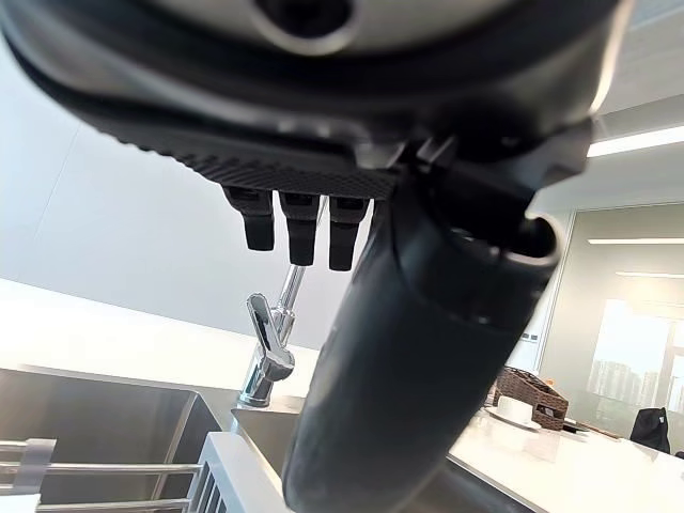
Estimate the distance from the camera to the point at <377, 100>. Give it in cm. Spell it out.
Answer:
four centimetres
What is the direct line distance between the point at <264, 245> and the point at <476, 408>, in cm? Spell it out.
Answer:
fourteen centimetres
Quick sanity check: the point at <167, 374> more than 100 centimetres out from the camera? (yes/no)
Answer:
no
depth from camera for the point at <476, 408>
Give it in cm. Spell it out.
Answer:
six centimetres
